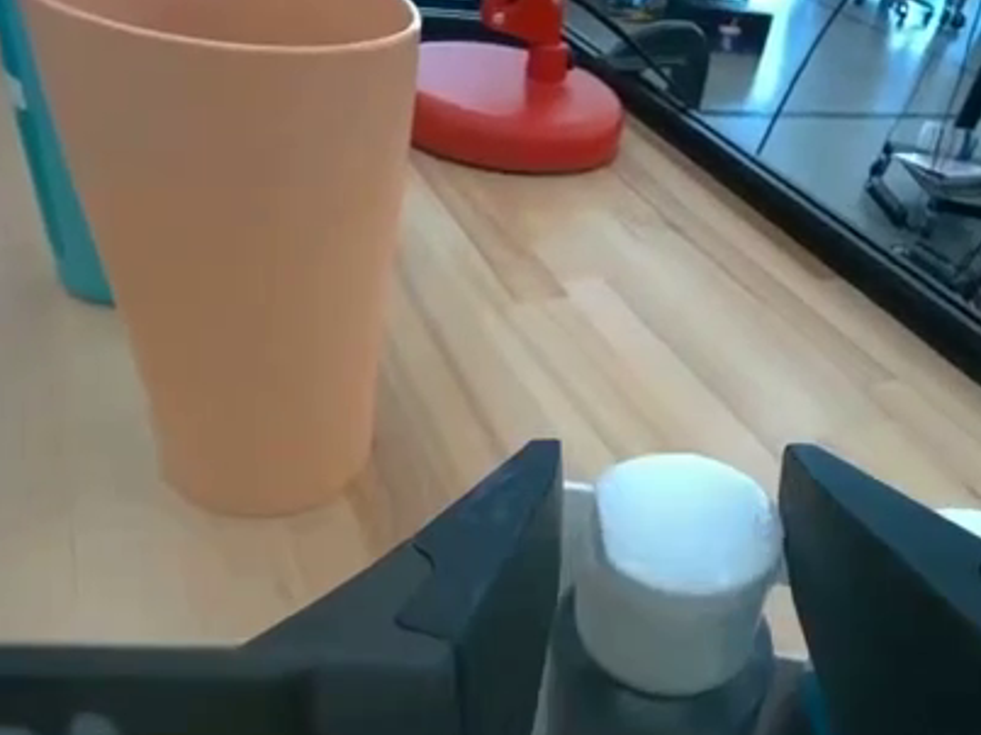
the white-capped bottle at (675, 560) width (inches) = 1
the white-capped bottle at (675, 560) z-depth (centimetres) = 10
